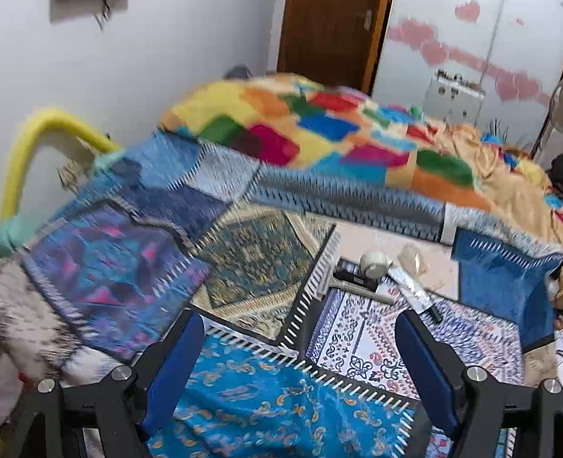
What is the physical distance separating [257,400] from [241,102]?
0.658 meters

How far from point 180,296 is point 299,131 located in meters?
0.496

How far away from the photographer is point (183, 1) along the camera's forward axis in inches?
45.26

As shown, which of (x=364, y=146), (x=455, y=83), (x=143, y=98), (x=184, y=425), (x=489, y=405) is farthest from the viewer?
(x=455, y=83)

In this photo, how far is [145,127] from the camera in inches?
52.55

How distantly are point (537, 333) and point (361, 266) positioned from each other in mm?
321

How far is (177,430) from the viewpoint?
227mm

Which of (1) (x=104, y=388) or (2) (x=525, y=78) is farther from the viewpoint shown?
(2) (x=525, y=78)

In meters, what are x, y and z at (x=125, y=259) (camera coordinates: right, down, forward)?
(-0.206, 0.038, 0.344)

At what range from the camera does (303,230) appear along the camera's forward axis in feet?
1.457

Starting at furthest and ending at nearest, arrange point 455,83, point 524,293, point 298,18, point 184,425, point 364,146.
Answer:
point 298,18, point 455,83, point 364,146, point 524,293, point 184,425

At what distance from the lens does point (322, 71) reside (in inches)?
97.13

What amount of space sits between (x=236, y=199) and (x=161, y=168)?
0.616 ft

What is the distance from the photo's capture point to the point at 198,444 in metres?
0.224

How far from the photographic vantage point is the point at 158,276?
35.5 cm

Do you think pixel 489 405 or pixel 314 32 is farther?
pixel 314 32

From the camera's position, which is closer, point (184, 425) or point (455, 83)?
point (184, 425)

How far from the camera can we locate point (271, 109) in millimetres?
705

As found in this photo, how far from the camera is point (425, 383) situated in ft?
0.267

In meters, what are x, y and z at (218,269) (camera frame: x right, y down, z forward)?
(-0.084, 0.053, 0.381)

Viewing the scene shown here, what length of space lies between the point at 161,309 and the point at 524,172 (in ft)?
4.209

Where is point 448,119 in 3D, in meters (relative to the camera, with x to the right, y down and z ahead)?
(1.017, -0.684, 1.490)

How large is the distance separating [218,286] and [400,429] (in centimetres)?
27.4
